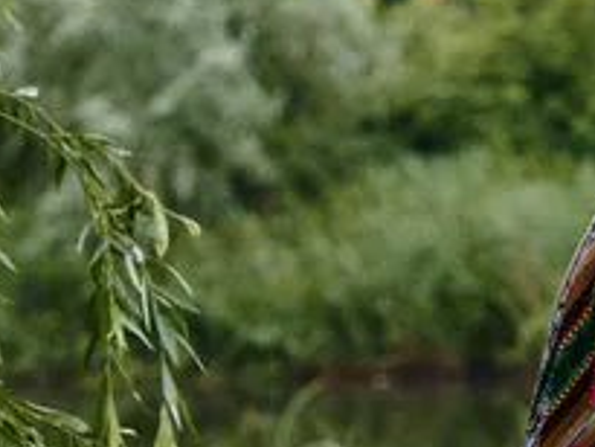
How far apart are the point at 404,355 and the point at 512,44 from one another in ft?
21.6

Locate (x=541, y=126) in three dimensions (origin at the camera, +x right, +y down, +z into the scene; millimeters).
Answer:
(2663, -1062, 28734)

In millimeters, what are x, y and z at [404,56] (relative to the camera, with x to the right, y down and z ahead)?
(1179, -1832, 28920)

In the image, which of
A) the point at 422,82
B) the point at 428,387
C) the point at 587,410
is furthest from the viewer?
the point at 422,82

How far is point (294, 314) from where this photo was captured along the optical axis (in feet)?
78.7

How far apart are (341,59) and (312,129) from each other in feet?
2.53

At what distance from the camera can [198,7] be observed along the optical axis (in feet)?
81.1

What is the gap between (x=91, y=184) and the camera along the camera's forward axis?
15.7 feet

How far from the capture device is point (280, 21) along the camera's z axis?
25207 mm

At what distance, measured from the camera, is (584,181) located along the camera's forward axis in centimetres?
2365

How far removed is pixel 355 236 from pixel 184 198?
5.48 feet

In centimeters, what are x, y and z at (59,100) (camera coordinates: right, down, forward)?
(-217, -113, 2415)

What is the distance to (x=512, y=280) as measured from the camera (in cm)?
2263

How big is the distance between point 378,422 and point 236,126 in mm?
6818

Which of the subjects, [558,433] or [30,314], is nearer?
[558,433]

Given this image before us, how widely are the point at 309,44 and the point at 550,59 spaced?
4512 millimetres

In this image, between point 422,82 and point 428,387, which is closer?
point 428,387

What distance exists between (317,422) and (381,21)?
12786 mm

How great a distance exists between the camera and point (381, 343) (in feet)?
78.4

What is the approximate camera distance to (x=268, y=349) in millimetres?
23969

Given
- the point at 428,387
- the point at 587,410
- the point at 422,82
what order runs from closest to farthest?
the point at 587,410, the point at 428,387, the point at 422,82

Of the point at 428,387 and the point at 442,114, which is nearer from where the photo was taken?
the point at 428,387

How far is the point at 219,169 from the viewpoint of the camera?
25080mm
